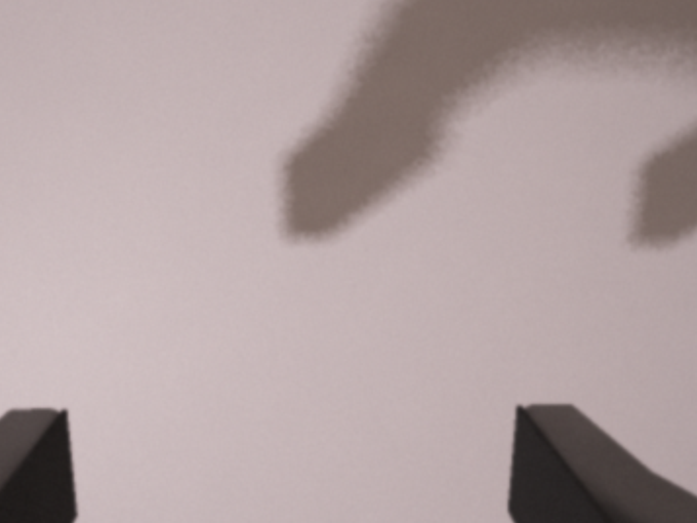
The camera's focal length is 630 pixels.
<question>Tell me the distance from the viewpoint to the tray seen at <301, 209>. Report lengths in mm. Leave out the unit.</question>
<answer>138</answer>
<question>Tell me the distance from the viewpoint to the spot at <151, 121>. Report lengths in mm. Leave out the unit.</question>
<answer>131</answer>
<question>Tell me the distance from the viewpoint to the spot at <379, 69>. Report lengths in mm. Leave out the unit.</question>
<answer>131</answer>
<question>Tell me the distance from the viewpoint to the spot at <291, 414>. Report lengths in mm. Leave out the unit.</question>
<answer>151</answer>
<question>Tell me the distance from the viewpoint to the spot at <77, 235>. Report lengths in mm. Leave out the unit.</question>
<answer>136</answer>
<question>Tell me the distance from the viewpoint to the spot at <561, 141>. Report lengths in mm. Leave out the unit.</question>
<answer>137</answer>
